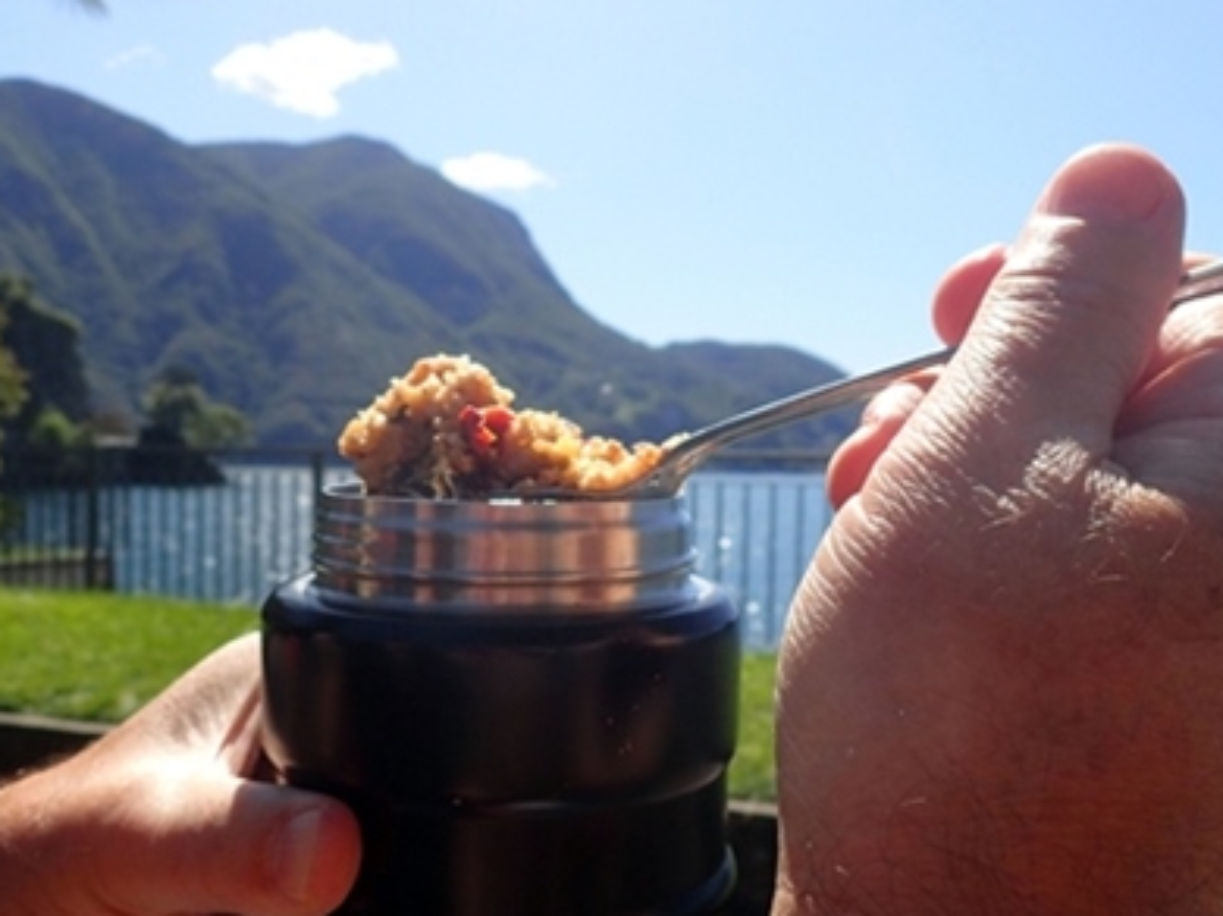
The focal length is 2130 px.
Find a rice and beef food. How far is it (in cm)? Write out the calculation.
Pixel: (478, 440)
Endpoints: (346, 425), (656, 462)
Apparent size = sqrt((656 - 346)**2 + (462 - 425)**2) = 312 px
True size ~ 6.3 cm
Depth = focal length * true size / apparent size = 2130 * 6.3 / 312 = 43.0 cm
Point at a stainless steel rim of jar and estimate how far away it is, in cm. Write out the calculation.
Pixel: (503, 550)
Endpoints: (315, 547), (694, 556)
Apparent size = sqrt((694 - 315)**2 + (556 - 547)**2) = 379 px
True size ~ 7.3 cm
Depth = focal length * true size / apparent size = 2130 * 7.3 / 379 = 41.0 cm
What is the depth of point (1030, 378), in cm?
40.7
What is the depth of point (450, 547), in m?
0.41
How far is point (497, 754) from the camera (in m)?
0.40
